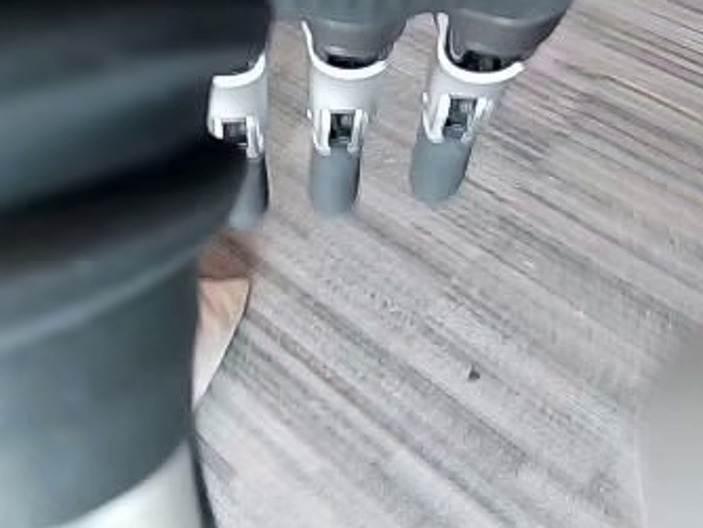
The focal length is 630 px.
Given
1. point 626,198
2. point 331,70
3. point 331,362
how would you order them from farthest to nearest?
point 331,362, point 626,198, point 331,70

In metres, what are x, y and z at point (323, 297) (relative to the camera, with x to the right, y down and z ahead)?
(-0.030, 0.035, 0.663)

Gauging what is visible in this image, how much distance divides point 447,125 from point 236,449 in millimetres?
600

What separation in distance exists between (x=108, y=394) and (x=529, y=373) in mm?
565

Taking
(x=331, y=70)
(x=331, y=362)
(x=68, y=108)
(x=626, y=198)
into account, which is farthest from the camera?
(x=331, y=362)

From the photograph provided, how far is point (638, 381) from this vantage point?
0.558m

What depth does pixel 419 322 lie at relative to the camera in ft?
2.054

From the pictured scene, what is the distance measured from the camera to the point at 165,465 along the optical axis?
0.069m

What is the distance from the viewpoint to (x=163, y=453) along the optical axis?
6.8 centimetres

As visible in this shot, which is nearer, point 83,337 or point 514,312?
point 83,337

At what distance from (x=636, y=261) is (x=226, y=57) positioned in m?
0.558

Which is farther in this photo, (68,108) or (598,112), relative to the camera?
(598,112)

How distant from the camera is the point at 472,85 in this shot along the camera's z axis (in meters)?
0.149

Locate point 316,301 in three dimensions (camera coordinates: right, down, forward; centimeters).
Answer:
(-3.7, 4.0, 66.6)

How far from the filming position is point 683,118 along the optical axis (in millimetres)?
556

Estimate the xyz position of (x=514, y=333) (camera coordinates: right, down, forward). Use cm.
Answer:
(14.5, 6.3, 59.4)

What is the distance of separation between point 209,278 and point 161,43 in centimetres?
67.6

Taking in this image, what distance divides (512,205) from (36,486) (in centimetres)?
57.4

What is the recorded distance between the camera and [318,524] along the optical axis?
654 millimetres

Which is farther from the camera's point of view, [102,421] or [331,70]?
[331,70]

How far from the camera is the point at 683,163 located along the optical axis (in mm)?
554

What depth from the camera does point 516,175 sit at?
1.970ft

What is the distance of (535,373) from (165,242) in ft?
1.857
